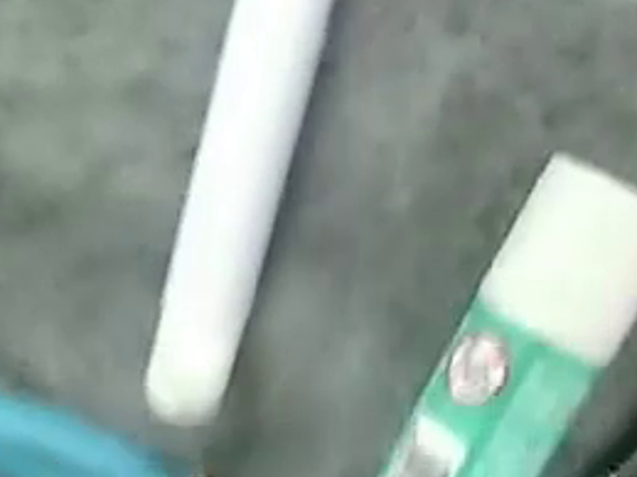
Along the viewing direction, how far away is the glue stick at 480,433?
[A] 87 millimeters
[B] 51 millimeters
[C] 147 millimeters
[C]
Along the viewing direction, how far away is the spot at 480,379?
[A] 147 millimeters
[B] 79 millimeters
[A]
Along the viewing direction, how far away is the spot at 554,338?
[A] 100 millimeters
[B] 210 millimeters
[C] 145 millimeters
[D] 306 millimeters
[C]
